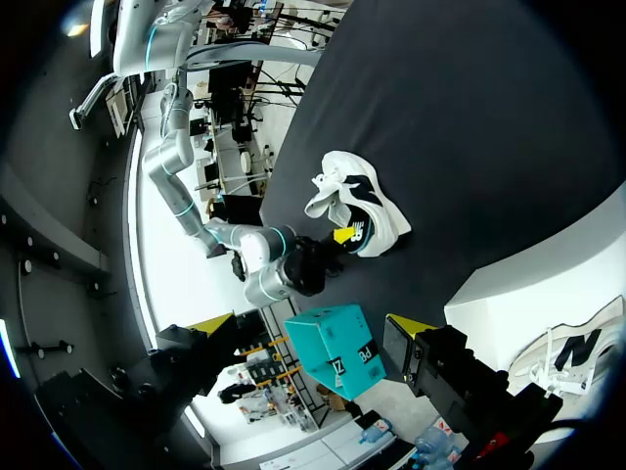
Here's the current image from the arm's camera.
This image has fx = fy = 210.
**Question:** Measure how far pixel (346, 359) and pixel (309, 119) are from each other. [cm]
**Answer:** 75.0

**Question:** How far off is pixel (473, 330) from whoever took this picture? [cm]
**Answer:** 18.6

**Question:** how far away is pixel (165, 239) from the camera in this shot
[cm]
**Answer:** 293.3

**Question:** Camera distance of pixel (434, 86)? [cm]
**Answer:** 23.7

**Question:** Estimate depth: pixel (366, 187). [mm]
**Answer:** 412

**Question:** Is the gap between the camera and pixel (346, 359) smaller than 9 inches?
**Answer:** No.

